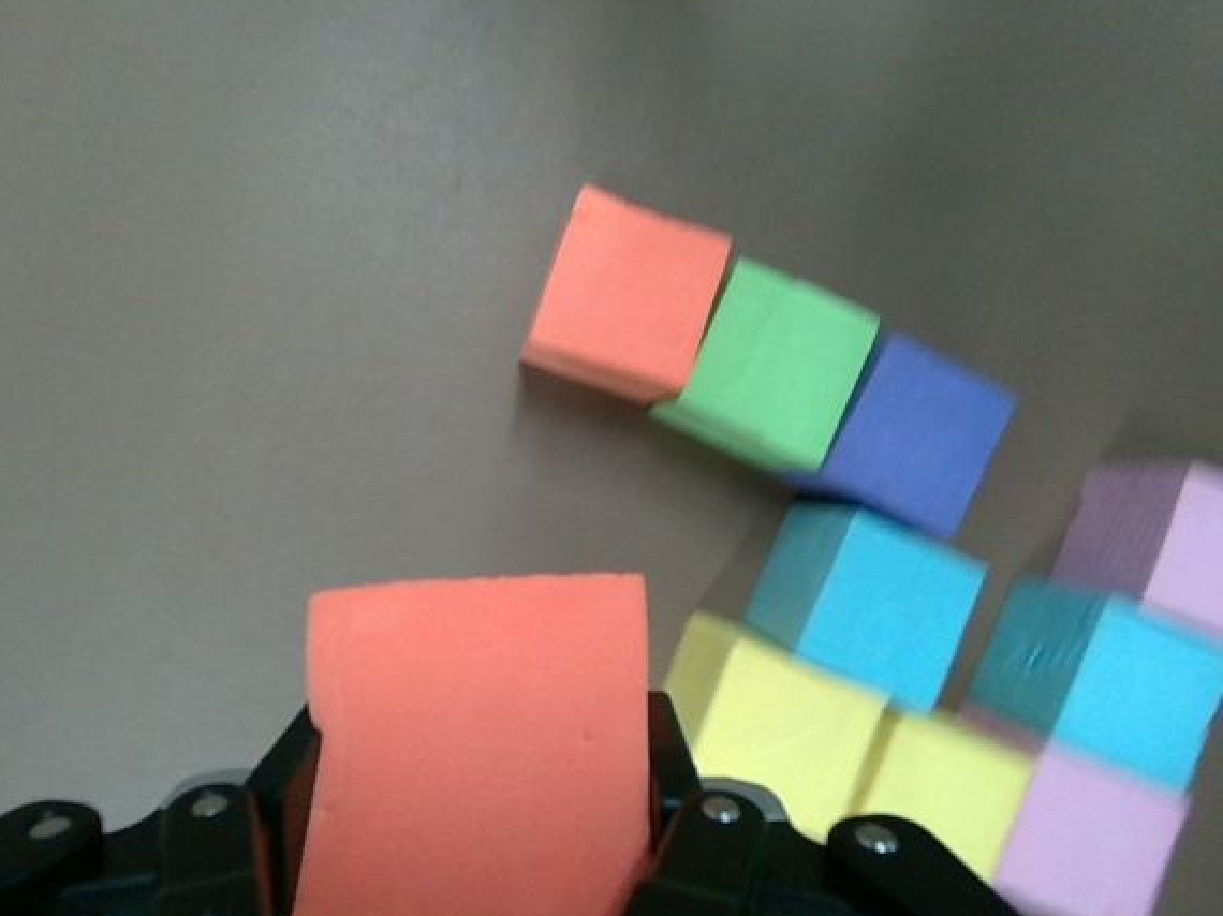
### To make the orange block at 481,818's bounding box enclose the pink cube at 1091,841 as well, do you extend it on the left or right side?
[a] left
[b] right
b

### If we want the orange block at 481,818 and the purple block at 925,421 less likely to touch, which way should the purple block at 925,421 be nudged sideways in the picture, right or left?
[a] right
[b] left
a

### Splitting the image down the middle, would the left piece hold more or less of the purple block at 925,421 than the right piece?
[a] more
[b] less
b

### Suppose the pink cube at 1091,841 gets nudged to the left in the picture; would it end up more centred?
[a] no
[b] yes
b

